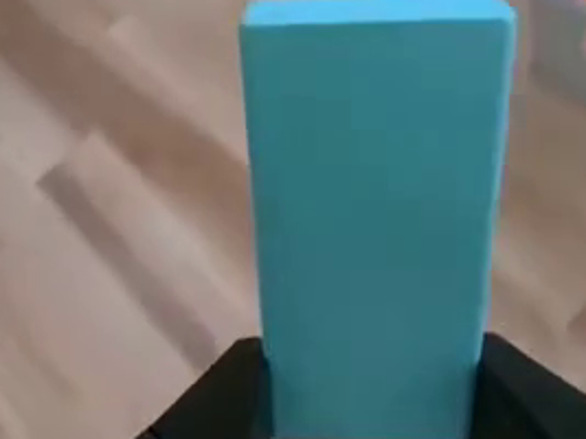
Going by depth from the camera, is the surface at <402, 271> the nearer one relative to the surface at <499, 286>?
1. No
2. Yes
Answer: 2.
If you stretched a string from the surface at <216, 23> straight to the surface at <499, 286>, how long would it be?
1. 0.219 metres
2. 0.124 metres
Answer: 1.
Give the depth of the surface at <525, 402> relative to the camera.
1. 0.364 metres
2. 0.171 metres
3. 0.080 metres
Answer: 3.
Which lies at the greater depth: the surface at <216, 23> or the surface at <233, 369>?
1. the surface at <233, 369>
2. the surface at <216, 23>
Answer: 2.
What's the length of the vector from the surface at <233, 369> to the surface at <352, 323>?
1. 0.017 metres
2. 0.036 metres
Answer: 1.
What's the distance to the surface at <352, 323> from the camera position?
1. 0.133 metres
2. 0.094 metres
3. 0.266 metres
4. 0.188 metres
Answer: 2.
camera to the surface at <382, 82> distance pls
1. 0.081 metres
2. 0.054 metres
Answer: 1.
